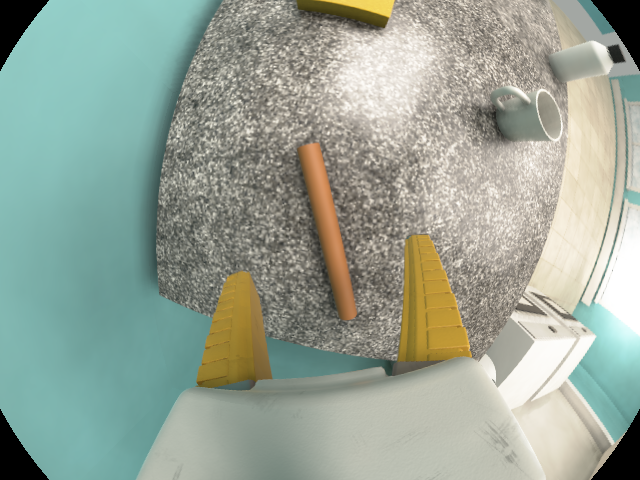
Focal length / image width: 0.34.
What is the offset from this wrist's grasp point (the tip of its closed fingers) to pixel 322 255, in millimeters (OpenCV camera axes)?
(-3, -3, 108)

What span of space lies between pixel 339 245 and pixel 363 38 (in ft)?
0.886

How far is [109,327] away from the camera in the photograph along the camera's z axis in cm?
20.2

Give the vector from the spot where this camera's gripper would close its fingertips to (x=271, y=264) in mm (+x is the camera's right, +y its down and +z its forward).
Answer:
(-70, 9, 113)

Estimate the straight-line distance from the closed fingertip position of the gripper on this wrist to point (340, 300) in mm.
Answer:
113

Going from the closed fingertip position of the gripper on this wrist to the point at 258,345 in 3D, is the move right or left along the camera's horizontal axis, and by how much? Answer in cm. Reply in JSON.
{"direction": "left", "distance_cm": 3.6}

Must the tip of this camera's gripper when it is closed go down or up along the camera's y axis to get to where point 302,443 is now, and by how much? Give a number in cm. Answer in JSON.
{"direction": "down", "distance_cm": 1.6}

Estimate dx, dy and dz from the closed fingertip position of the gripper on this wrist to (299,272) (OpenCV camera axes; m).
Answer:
(-0.033, 0.020, 0.116)

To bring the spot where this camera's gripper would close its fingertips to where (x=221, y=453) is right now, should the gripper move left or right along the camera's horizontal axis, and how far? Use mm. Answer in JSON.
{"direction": "left", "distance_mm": 27}

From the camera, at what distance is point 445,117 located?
216 millimetres

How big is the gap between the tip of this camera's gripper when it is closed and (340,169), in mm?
130

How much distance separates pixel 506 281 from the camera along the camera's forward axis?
28.3cm

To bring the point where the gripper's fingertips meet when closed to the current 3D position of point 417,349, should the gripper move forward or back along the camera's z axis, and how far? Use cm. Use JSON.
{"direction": "back", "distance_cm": 10.9}

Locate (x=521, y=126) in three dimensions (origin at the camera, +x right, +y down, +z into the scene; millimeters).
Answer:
(258, -145, 165)

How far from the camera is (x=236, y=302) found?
115mm

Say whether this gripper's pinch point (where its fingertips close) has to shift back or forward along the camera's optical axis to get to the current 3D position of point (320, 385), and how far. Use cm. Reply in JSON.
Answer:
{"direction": "back", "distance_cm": 11.9}

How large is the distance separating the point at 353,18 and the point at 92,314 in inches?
20.71

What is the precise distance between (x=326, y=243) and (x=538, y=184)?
38.1 centimetres

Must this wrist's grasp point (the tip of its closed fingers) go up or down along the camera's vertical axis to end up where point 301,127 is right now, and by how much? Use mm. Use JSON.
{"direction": "up", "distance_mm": 153}

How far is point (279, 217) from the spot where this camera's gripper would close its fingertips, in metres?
0.121
